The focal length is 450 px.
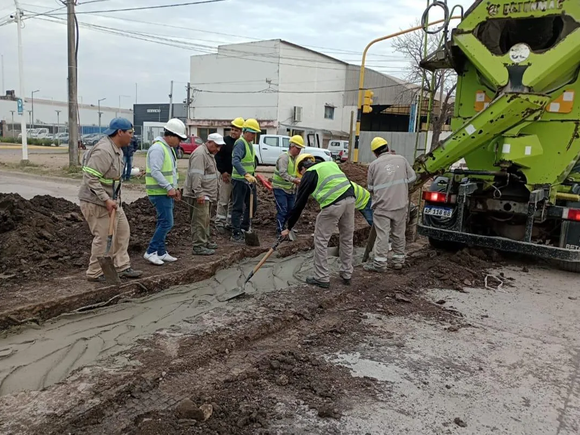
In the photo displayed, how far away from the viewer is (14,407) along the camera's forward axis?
2.73 m

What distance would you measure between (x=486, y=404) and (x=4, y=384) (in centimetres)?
324

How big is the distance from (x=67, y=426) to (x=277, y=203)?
5318mm

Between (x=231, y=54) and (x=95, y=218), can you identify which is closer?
(x=95, y=218)

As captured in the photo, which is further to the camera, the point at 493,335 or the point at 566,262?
the point at 566,262

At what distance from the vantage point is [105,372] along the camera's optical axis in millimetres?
3187

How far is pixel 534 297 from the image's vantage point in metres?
5.38

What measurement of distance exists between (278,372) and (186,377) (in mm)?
656

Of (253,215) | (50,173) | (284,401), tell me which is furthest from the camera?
(50,173)

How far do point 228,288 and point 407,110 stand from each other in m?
36.3

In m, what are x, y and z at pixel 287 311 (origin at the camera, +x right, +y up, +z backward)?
(-0.03, -0.94, -4.53)

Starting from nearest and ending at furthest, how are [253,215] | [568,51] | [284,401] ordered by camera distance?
[284,401] → [568,51] → [253,215]

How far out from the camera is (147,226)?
7.10 m

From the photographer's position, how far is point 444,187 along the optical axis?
7.02 metres

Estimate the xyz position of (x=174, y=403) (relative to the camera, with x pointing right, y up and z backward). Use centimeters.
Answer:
(-72, -117, -283)

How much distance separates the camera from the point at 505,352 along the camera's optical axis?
389cm

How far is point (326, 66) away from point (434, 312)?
117ft

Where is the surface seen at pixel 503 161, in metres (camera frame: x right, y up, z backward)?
(2.85, 0.74, -6.02)

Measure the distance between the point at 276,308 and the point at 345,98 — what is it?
37631 mm

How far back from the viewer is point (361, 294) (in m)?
5.24

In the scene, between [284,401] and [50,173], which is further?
[50,173]

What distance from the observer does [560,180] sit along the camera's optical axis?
6.03 m

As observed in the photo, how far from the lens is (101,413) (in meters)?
2.68
